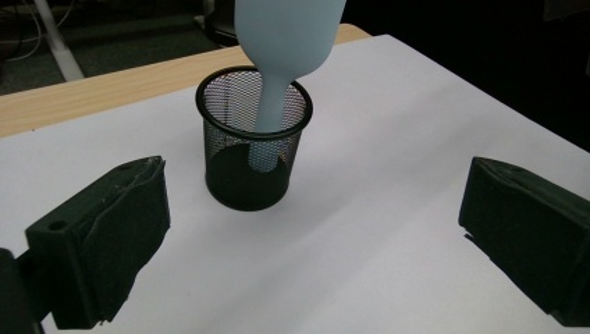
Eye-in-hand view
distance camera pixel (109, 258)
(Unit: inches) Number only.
2.5
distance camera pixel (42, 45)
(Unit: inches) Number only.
54.9
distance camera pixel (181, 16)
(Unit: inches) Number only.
71.2
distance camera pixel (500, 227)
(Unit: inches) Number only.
3.1
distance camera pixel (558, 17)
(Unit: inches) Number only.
10.8
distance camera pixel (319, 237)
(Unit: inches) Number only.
10.9
